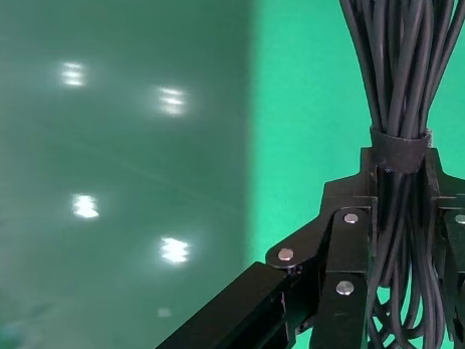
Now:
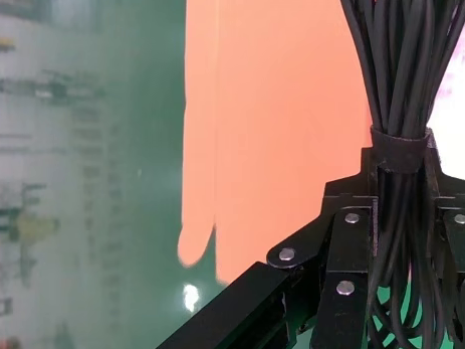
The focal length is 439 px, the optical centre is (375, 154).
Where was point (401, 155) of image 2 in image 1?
moved
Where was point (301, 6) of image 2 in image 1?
out of view
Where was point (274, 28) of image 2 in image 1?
out of view
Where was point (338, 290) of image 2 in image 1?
on the gripper
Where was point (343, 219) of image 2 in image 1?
on the gripper
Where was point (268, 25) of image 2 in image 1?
out of view
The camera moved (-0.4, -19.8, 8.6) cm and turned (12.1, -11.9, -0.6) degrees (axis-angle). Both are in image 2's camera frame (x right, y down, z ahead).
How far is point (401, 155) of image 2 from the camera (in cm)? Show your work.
Same point in image 1: it moved, so can't triangulate
Estimated depth ≈ 14.4 cm
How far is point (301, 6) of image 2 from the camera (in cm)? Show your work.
Same point in image 1: out of view, so can't triangulate
Estimated depth ≈ 40.2 cm
